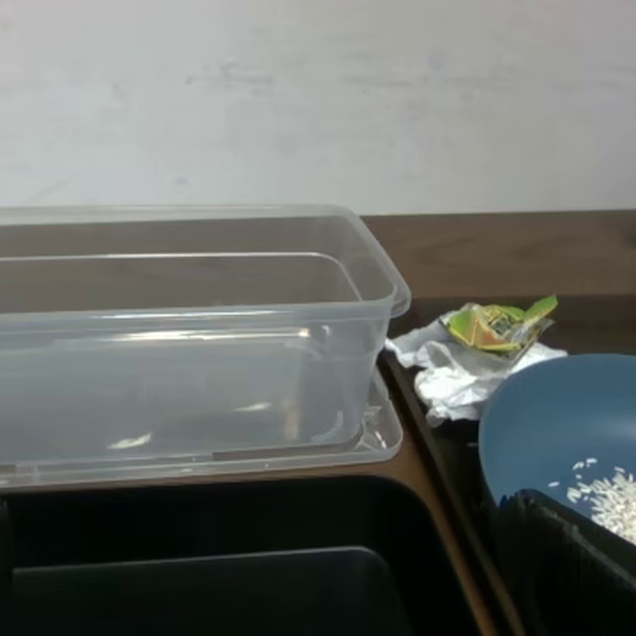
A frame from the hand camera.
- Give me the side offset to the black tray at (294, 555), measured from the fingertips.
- 2.0 cm to the right
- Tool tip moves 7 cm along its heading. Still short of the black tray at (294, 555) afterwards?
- Yes
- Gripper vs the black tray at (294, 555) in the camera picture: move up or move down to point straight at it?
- Down
